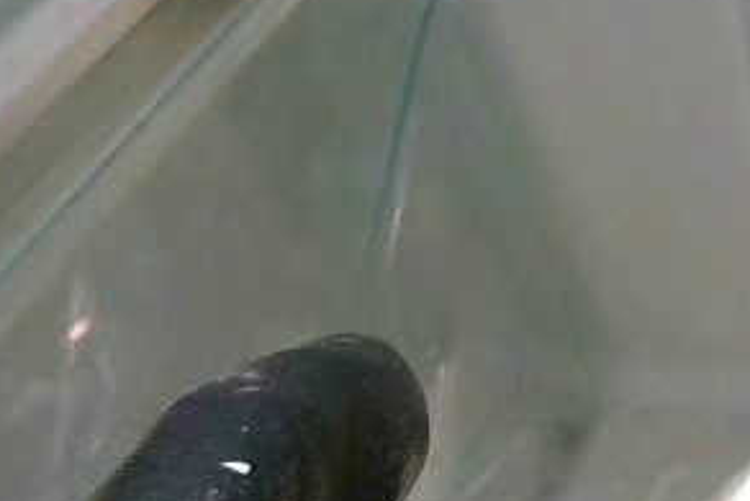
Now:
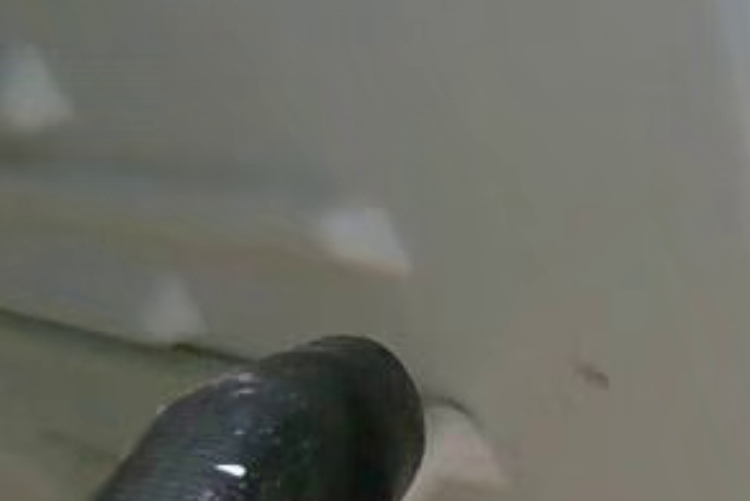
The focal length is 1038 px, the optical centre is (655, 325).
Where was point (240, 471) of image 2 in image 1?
on the gripper
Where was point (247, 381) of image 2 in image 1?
on the gripper
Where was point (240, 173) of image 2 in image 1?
out of view
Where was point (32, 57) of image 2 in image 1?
out of view
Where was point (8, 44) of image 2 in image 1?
out of view
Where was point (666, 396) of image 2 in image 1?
out of view
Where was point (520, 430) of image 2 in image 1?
out of view
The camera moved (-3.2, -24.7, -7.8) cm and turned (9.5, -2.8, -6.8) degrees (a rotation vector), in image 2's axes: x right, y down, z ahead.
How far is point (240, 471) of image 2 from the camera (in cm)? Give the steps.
Same point in image 1: it moves with the camera, so can't triangulate
Depth by eye ≈ 6.6 cm
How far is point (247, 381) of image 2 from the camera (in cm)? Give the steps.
Same point in image 1: it moves with the camera, so can't triangulate
Depth by eye ≈ 7.7 cm
